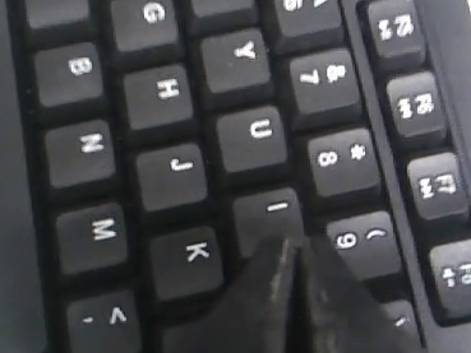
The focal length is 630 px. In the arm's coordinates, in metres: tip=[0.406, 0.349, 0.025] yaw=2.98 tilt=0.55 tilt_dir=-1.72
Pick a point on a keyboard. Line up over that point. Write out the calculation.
Keyboard: at (137, 24)
Where the gripper would land: (295, 309)
Gap right in the picture ≈ -0.037 m
Gap up in the picture ≈ 0.064 m
Picture right, in the arm's axes = (cos(yaw), sin(yaw)) = (cos(2.98), sin(2.98)) = (-0.987, 0.161)
Picture up, in the arm's axes = (-sin(yaw), cos(yaw)) = (-0.161, -0.987)
Move = gap right × picture right + gap up × picture up = -0.037 × (-0.987, 0.161) + 0.064 × (-0.161, -0.987) = (0.026, -0.069) m
New position = tip + move = (0.406, 0.349) + (0.026, -0.069) = (0.432, 0.280) m
Distance to move = √(0.026² + (-0.069)²) = 0.074 m
Lined up before the move (within 0.02 m)? 0.074 ≥ 0.02, so no
